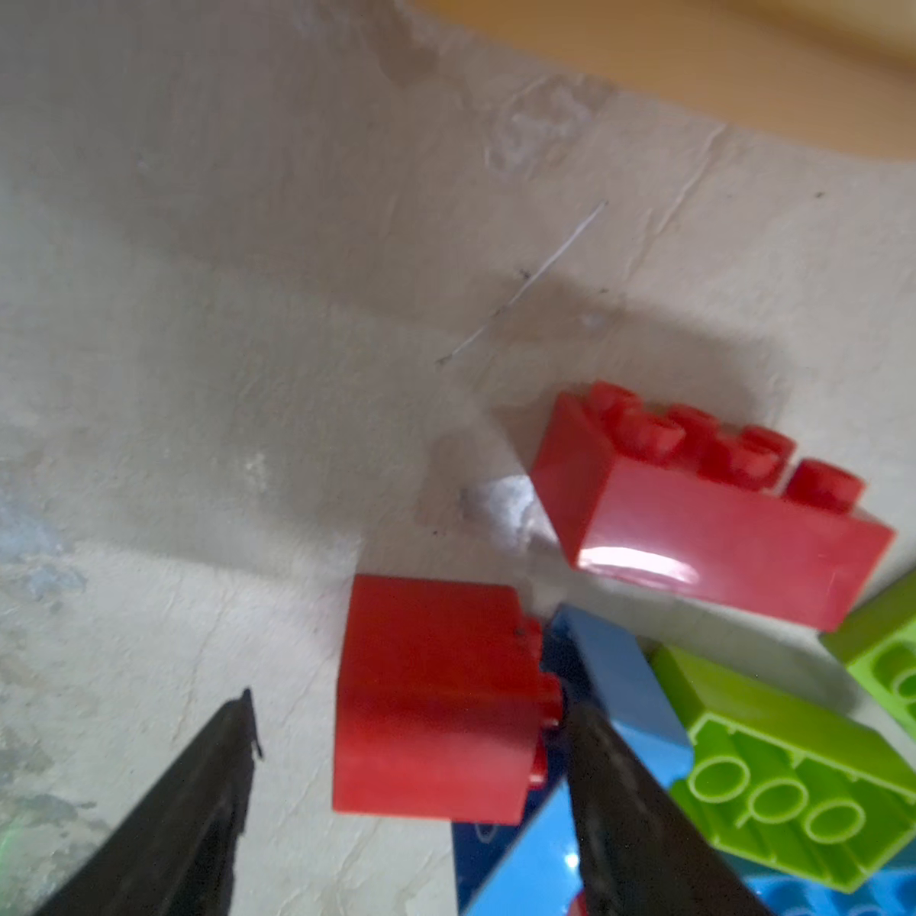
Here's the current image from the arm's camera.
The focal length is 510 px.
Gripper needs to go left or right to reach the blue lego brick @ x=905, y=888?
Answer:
right
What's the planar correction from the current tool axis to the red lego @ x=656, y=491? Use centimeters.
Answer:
right: 3.9 centimeters / up: 4.6 centimeters
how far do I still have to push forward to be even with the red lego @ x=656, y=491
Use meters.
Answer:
0.006 meters
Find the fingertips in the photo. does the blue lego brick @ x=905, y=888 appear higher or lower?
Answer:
lower
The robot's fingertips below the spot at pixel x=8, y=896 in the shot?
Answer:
no
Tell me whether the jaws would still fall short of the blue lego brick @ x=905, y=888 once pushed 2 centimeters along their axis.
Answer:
no
